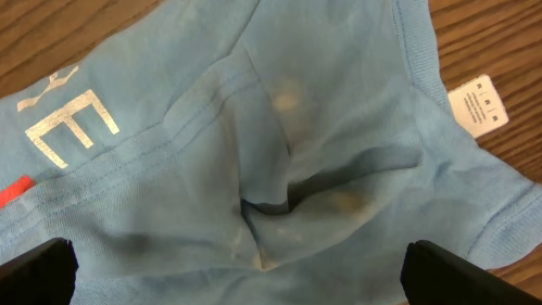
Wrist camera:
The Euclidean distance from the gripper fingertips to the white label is 5.7 in.
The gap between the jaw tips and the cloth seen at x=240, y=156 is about 2.6 in.
